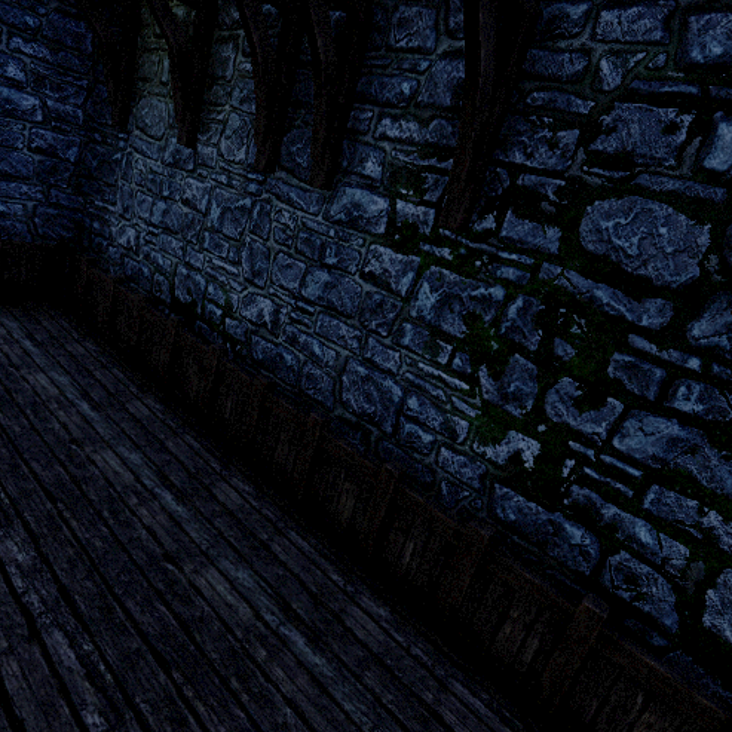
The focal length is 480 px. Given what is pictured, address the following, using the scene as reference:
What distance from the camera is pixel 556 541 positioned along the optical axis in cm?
367

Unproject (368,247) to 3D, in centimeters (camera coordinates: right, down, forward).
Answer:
(4, -118, 474)

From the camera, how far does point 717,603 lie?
118 inches

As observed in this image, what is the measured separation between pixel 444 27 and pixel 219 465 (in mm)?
4855

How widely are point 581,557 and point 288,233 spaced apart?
172 inches

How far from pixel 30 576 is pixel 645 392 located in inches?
181

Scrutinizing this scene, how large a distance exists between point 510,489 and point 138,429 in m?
4.29

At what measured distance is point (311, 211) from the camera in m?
5.23

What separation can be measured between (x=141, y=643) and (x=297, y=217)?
418cm

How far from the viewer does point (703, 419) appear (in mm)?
2996

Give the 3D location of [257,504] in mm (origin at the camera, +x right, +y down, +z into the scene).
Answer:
(-1119, 1445, 5013)

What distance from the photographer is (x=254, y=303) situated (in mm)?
5949

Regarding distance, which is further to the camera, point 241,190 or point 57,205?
point 57,205

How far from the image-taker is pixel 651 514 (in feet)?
10.6

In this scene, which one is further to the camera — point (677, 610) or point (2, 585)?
point (2, 585)

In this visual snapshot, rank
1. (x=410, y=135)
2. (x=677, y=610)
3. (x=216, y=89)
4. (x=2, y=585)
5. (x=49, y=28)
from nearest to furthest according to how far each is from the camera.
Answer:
(x=677, y=610), (x=2, y=585), (x=410, y=135), (x=216, y=89), (x=49, y=28)

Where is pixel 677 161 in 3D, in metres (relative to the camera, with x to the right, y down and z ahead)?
(2.05, -1.34, 3.03)

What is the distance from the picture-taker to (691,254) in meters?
3.00

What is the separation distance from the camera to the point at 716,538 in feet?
9.76

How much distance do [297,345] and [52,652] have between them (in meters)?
3.38

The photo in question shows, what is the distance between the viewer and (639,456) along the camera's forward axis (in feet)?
10.7

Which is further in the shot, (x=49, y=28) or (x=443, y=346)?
(x=49, y=28)

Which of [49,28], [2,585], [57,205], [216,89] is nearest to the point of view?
[2,585]
